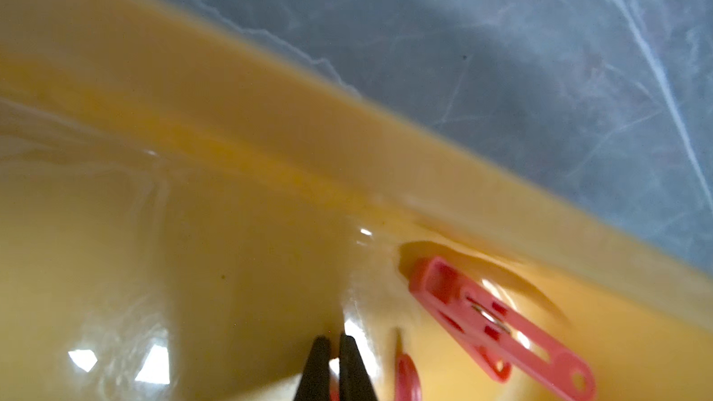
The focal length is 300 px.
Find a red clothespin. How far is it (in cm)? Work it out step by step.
Pixel: (480, 321)
Endpoints: (481, 367), (519, 313)
Size in pixels = √((519 - 481)² + (367 - 313)²) = 66 px
Actual size ≈ 2.1 cm
Depth = focal length × actual size / size in pixels = 300 × 2.1 / 66 = 9.5 cm
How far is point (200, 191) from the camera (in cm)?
7.7
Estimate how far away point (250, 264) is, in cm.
8.3
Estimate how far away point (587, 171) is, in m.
0.112
